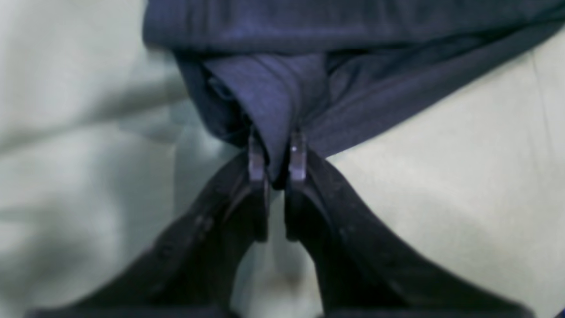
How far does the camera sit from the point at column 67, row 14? Approximately 5in
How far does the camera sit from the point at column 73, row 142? Approximately 5in
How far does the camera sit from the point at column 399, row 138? Approximately 6in
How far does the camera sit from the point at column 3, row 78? Approximately 4in
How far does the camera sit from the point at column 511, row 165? Approximately 7in
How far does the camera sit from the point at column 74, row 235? Approximately 5in
